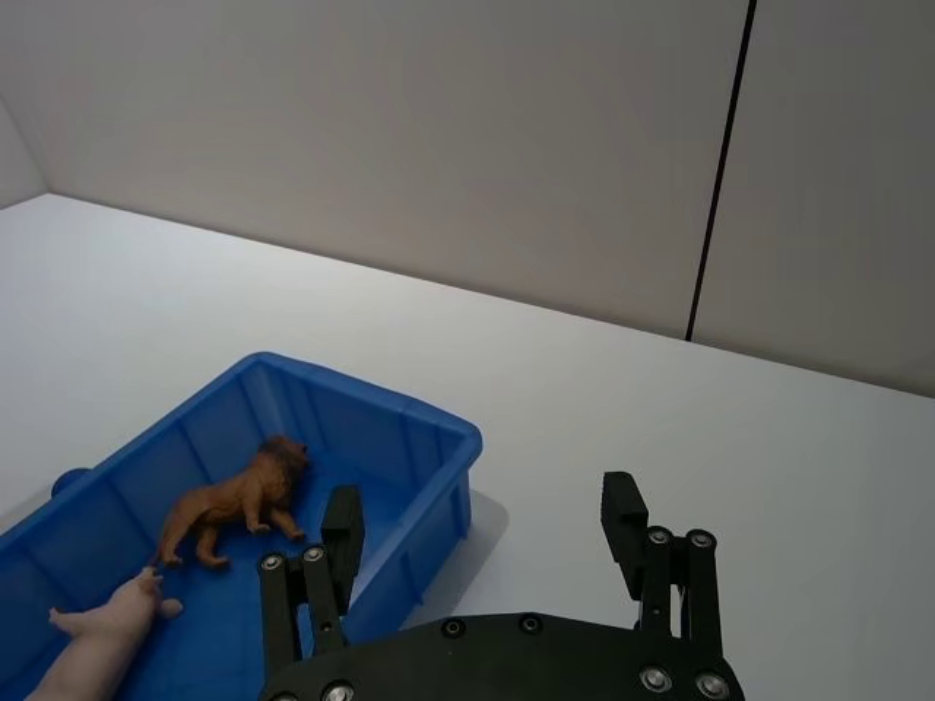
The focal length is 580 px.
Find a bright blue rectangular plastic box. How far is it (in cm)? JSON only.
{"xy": [377, 438], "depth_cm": 35.5}
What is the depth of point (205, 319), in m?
0.57
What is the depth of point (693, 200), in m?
0.42
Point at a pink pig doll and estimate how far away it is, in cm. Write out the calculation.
Location: (108, 634)
Edges: (63, 613), (128, 665)
Apparent size = √((128 - 63)² + (665 - 613)²) = 83 px
Physical size ≈ 4.2 cm
Depth = focal length · physical size / apparent size = 580 · 4.2 / 83 = 29.3 cm
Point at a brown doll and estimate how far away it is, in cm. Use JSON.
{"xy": [260, 489], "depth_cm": 33.7}
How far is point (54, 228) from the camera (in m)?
0.78
